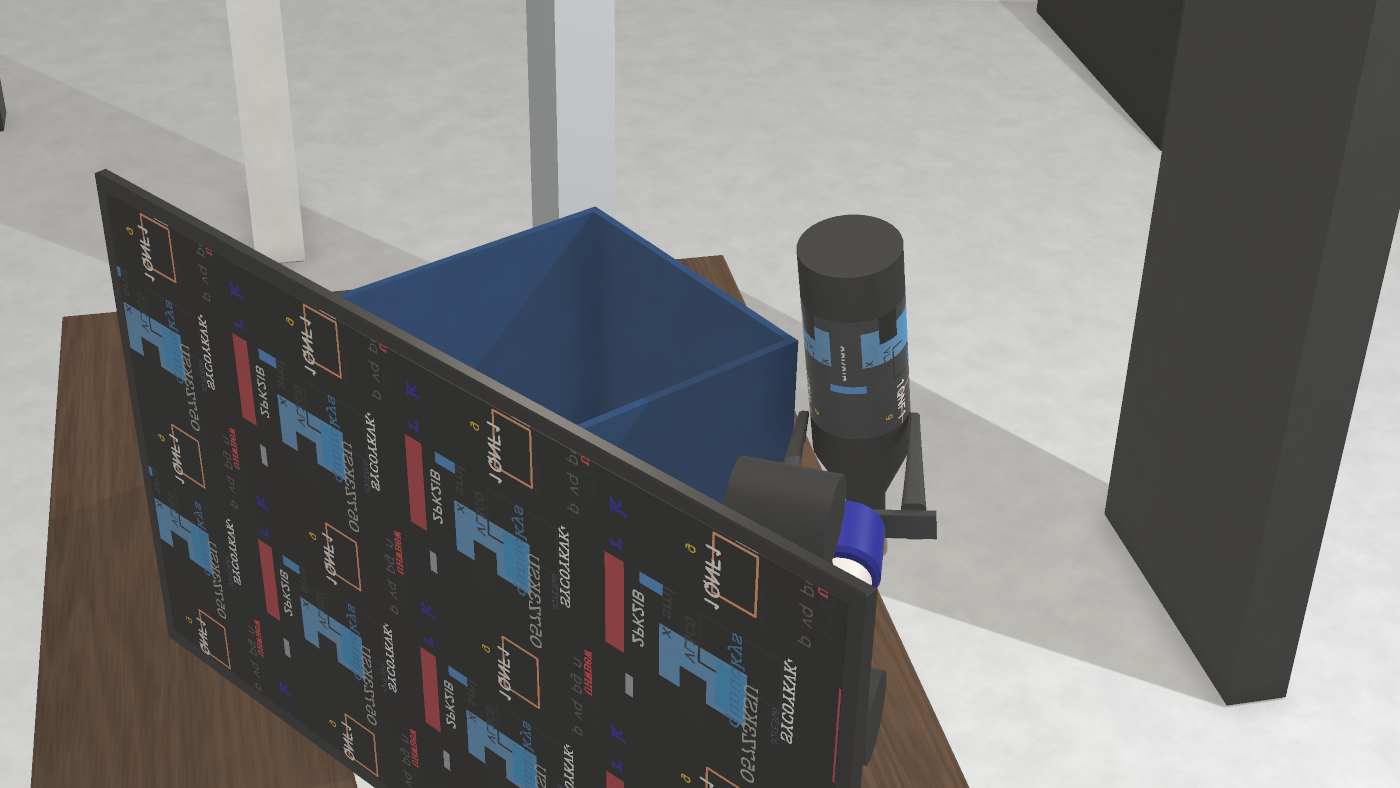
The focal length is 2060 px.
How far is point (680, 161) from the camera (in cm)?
415.1
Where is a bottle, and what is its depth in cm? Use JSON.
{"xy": [856, 350], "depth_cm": 147.3}
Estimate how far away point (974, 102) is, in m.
4.41
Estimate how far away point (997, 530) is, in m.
3.15
